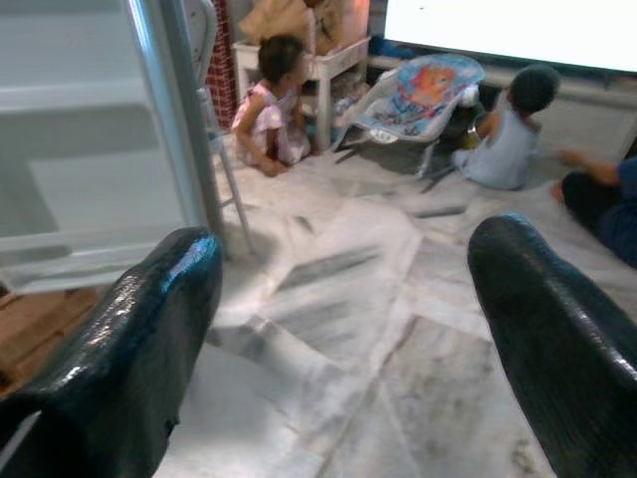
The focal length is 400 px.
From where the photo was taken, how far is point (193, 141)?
690mm

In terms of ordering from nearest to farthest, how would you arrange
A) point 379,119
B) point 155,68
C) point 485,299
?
point 485,299, point 155,68, point 379,119

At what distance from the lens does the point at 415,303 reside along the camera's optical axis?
3.653 ft

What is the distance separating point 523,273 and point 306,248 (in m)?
1.215

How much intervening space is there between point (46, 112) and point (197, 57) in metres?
0.469

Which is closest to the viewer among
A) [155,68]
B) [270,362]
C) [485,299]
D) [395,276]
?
[485,299]

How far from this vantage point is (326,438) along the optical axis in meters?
0.836

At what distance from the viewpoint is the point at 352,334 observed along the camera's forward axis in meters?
1.031

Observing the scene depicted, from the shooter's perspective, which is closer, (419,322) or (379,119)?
(419,322)

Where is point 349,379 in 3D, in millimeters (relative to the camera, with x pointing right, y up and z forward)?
(70, -331, 933)

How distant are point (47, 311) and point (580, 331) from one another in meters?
0.975

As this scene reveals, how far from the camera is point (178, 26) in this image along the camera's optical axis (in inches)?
23.13

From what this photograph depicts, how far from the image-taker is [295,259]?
4.111 ft

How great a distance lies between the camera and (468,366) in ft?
3.145

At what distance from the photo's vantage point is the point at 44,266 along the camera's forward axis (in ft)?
2.373

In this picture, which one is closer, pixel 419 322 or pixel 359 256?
pixel 419 322

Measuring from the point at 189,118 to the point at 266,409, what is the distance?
61.6 centimetres

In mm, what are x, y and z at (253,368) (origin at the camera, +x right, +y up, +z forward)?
(-155, -313, 953)

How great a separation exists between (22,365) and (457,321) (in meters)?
0.987

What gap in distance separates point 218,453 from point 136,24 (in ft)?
2.511

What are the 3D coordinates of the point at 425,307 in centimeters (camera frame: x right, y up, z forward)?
(28.7, -19.4, 110.1)

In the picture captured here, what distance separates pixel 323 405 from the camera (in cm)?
88.5

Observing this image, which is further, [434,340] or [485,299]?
[434,340]
